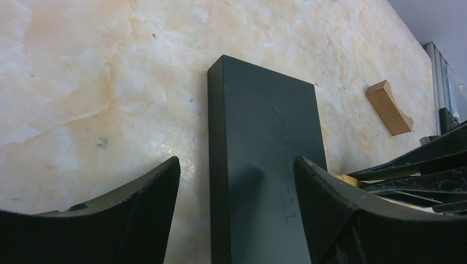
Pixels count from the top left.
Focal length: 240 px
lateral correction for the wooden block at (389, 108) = right
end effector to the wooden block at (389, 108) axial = 150 millimetres
